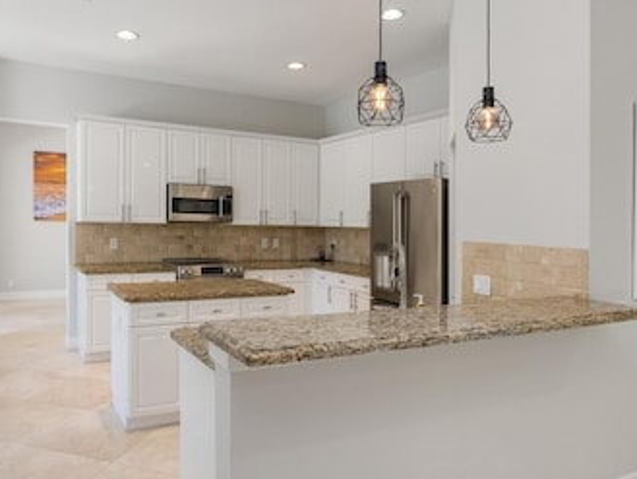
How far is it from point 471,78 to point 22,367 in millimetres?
4543

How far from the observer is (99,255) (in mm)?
5427

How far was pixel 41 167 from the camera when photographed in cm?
824

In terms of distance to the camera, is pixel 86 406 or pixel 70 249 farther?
pixel 70 249

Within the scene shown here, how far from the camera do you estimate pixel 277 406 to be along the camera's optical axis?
176cm

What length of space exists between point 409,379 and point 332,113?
5.25 m

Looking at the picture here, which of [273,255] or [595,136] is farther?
[273,255]

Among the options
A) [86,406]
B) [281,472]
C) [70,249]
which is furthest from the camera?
[70,249]

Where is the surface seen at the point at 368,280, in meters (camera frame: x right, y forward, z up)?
(0.45, 5.00, -0.38)

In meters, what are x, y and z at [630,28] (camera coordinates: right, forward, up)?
(1.55, 2.76, 1.07)

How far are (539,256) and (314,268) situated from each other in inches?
132

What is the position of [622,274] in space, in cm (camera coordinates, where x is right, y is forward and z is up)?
(149, 275, -17)

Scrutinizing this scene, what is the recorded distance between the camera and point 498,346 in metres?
2.30

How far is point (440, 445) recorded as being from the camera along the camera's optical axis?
2.16m

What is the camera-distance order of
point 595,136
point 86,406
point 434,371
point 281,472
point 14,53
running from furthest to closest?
point 14,53 → point 86,406 → point 595,136 → point 434,371 → point 281,472

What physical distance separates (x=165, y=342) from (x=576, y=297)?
96.1 inches

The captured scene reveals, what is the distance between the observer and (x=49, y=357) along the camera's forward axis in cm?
500

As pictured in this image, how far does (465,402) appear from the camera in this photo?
7.28ft

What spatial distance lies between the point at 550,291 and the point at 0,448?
10.7ft

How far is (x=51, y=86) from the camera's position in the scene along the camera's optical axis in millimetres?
5033

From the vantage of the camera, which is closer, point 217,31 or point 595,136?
point 595,136

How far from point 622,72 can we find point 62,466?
3654mm

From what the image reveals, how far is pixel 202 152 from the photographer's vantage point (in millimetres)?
5607
